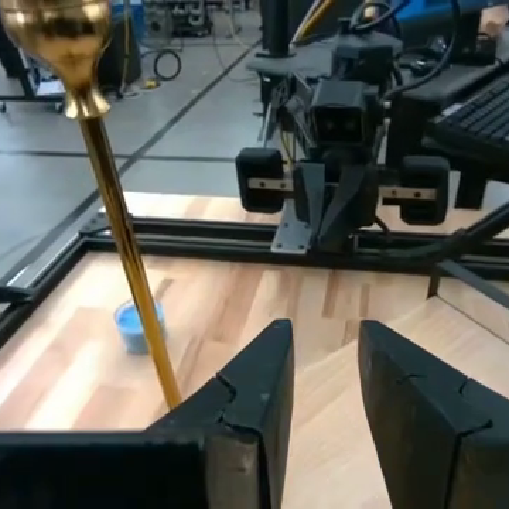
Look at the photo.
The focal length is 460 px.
Prompt: State the lateral offset of the gold candlestick located at (60, 28) with respect to the gripper tips.
[A] 6.3 cm left
[B] 6.3 cm right
Response: A

Prompt: The gold candlestick located at (60, 28): how far above or below the gripper axis, as the wrist camera sees it?
[A] 7.0 cm up
[B] 7.0 cm down
Response: A

Prompt: Project the fingertip-to-gold candlestick located at (60, 28) vector onto the approach axis: how long is it?
[A] 3.4 cm
[B] 2.1 cm
Response: B

